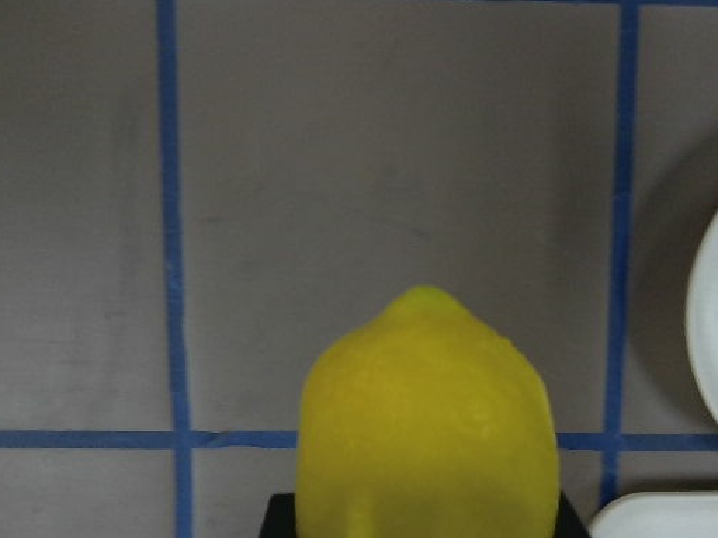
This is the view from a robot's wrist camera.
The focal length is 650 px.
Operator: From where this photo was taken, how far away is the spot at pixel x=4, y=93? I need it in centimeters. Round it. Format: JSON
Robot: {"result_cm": 34}
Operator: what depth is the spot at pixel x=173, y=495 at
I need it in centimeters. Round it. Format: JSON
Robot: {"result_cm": 36}
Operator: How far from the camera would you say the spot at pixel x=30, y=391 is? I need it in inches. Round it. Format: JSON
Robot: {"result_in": 14}
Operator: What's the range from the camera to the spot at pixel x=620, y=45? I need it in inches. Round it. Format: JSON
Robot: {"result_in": 13}
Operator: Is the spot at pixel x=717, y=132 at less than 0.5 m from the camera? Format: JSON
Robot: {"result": true}
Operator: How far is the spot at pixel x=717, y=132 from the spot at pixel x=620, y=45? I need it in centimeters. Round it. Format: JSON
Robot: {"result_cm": 7}
